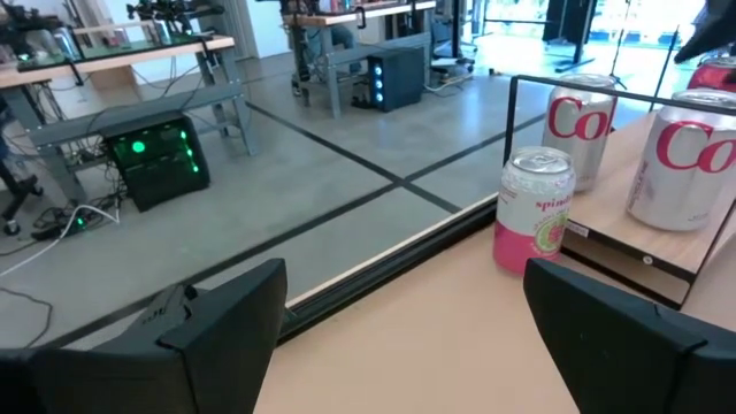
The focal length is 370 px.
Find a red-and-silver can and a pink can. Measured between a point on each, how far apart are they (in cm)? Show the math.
Red-and-silver can: at (688, 156), depth ≈ 31.4 cm
Pink can: at (537, 177), depth ≈ 32.0 cm
Difference across the image ≈ 12.8 cm
Depth difference = 32.0 - 31.4 = 0.6 cm
Straight-line distance = sqrt(difference across the image^2 + depth difference^2) = sqrt(12.8^2 + 0.6^2) = 12.8 cm
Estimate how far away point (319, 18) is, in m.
2.428
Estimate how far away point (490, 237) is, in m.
0.448
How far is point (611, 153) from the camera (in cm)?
50.5
